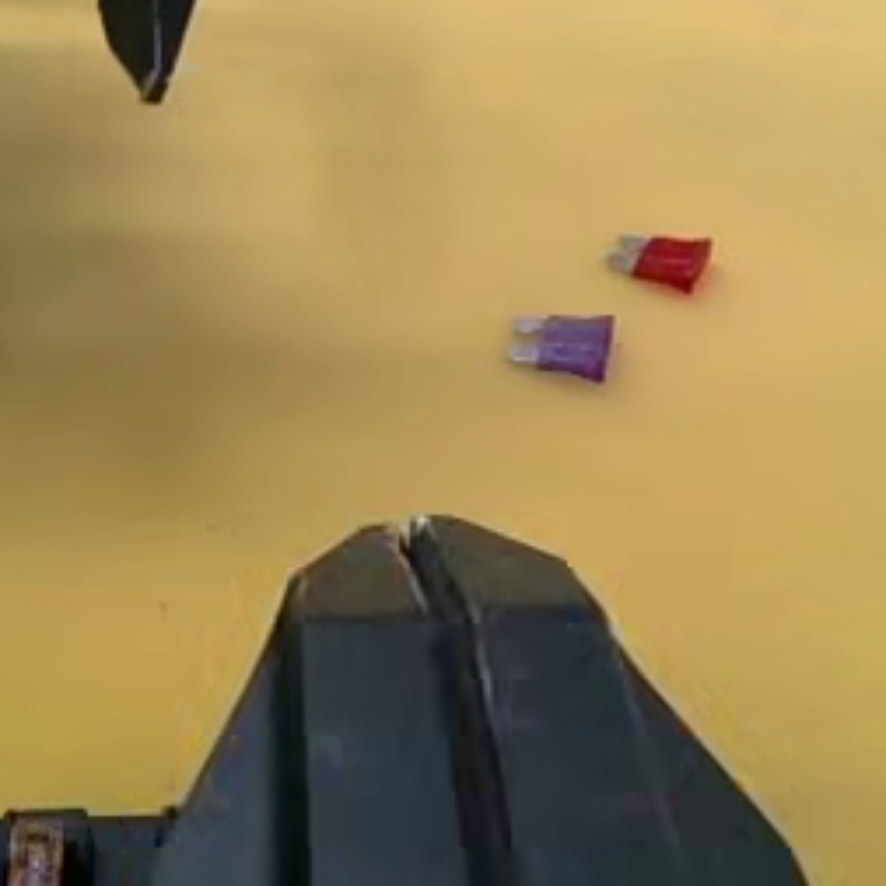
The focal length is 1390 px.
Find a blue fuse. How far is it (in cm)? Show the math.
Location: (555, 341)
Edge pixels: (513, 348), (611, 348)
Span in pixels = 611 - 513 = 98 px
Actual span ≈ 1.8 cm
Distance from the camera = focal length * actual span / span in pixels = 1390 * 1.8 / 98 = 25.5 cm
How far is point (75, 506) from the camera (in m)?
0.212
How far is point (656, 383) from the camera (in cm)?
24.9
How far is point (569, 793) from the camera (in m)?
0.066
